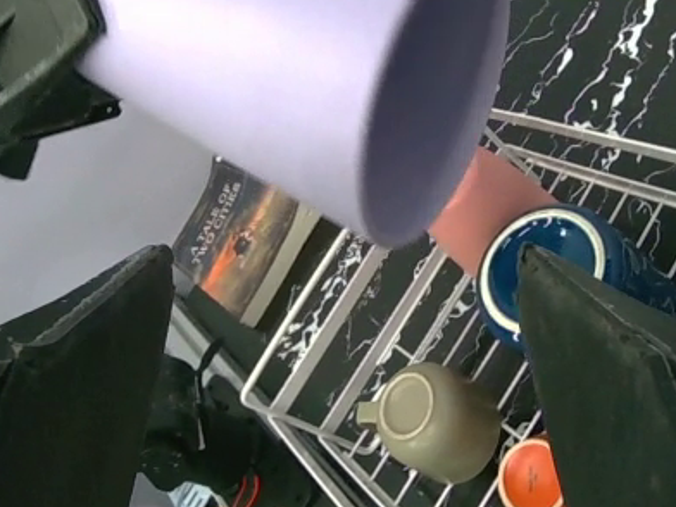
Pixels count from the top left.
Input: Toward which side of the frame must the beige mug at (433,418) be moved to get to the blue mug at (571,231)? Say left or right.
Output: Right
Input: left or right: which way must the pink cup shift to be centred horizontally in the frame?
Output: Left
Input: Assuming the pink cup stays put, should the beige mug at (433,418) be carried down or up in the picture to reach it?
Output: Up
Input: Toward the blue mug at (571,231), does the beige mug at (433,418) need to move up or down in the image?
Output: Up
